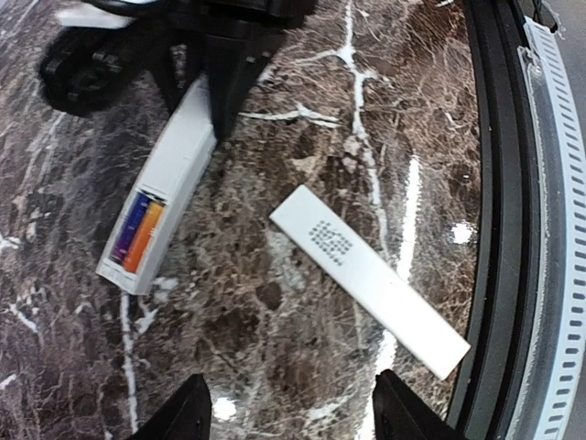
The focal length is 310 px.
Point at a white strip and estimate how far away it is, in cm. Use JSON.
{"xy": [312, 225], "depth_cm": 18.5}
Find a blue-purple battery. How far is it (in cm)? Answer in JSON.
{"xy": [137, 213], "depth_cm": 17.5}
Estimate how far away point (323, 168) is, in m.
0.199
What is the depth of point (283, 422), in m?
0.164
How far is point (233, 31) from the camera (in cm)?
13.0
